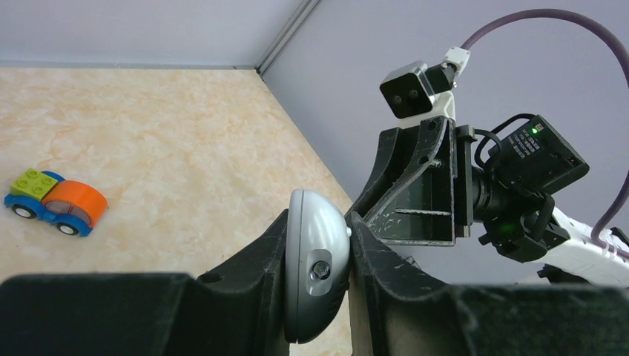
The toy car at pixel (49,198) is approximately 5.5cm in width.
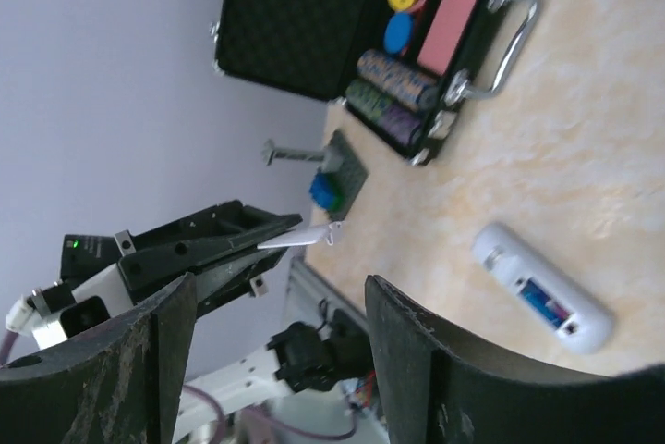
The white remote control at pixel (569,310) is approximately 4.1cm in width.
